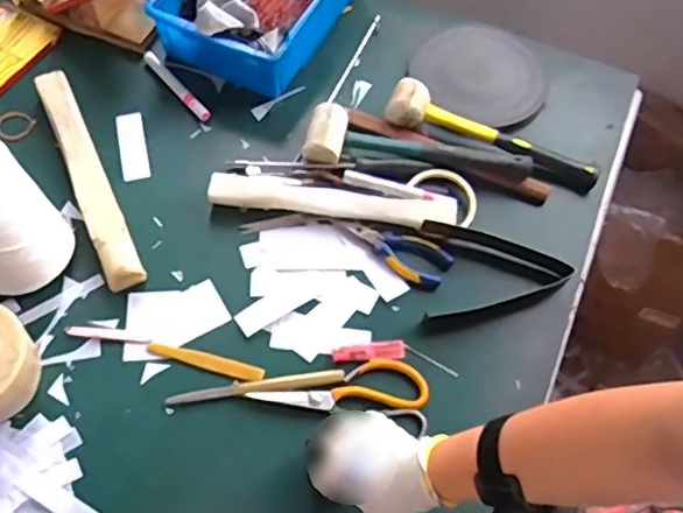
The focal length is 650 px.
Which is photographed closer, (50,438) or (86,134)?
(50,438)

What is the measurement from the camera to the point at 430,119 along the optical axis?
88.0cm

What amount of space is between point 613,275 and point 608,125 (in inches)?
17.26

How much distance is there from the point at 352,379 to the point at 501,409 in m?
0.17

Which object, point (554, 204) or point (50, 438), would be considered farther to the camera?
point (554, 204)

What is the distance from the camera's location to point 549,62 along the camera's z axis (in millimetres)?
969

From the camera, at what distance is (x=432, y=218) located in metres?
0.79

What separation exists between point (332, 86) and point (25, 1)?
46.6 cm

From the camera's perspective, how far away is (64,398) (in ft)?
2.25

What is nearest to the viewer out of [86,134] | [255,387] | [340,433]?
[340,433]

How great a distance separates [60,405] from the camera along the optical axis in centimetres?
68.4

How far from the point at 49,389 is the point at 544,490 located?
509 millimetres

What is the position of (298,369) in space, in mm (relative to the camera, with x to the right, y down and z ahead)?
(-47, 124, 719)

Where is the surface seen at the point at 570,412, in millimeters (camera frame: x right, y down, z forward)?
(152, 103, 432)

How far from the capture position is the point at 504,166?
84.0cm

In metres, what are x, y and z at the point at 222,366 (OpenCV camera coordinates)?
(-0.130, 0.120, 0.709)

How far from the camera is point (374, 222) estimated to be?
79.9cm

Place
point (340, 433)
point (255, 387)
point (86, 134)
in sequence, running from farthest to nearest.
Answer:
point (86, 134) → point (255, 387) → point (340, 433)

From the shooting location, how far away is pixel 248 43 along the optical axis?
2.786 ft

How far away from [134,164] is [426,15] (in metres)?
0.47

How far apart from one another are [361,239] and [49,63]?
0.52 metres

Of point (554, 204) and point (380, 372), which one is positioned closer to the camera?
point (380, 372)

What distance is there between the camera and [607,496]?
1.399 feet
